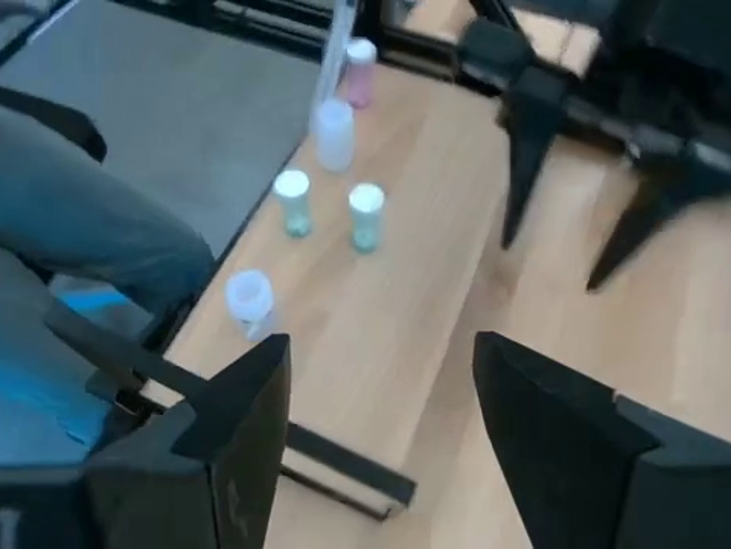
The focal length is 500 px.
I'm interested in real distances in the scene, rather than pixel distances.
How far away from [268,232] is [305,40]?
167.6 cm

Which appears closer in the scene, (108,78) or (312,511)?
(312,511)

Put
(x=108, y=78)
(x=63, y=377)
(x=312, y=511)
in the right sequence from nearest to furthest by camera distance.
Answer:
(x=312, y=511), (x=63, y=377), (x=108, y=78)

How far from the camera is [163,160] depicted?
1.618 m

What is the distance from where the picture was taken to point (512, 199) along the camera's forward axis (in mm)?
255

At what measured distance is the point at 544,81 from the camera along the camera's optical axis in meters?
0.239

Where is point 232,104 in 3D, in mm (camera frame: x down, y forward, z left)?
(-613, 1746, 482)

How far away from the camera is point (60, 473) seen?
0.110 ft

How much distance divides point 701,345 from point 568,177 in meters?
0.202

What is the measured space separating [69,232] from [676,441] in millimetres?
829

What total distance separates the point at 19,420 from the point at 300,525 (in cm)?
115.6

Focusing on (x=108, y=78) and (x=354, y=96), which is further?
(x=108, y=78)

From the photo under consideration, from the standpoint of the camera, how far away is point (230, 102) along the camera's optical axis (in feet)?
5.743

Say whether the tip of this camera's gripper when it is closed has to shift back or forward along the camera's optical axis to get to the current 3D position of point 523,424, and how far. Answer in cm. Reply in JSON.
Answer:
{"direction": "back", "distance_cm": 2.1}

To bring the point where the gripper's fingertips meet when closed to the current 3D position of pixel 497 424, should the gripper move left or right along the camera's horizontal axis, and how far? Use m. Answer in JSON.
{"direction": "right", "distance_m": 0.020}

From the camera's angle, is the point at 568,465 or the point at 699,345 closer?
the point at 568,465

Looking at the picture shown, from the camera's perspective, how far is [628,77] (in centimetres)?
23.8

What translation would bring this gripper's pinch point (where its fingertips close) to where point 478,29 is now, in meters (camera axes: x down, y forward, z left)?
(-0.137, 0.129, -0.048)

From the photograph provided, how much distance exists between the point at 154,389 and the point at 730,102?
15.17 inches

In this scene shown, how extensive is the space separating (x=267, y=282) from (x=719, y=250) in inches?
17.13

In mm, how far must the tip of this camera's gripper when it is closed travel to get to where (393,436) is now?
258

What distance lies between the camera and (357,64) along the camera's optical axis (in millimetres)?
467

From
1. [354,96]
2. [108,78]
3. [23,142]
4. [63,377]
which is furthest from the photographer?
[108,78]

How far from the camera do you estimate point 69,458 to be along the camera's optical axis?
1.130 meters

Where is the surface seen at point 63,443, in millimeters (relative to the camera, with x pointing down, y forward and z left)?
(405, 1146, 728)

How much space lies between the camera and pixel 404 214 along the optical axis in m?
0.442

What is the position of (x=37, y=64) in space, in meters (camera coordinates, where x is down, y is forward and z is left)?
(-0.829, 1.870, 1.299)
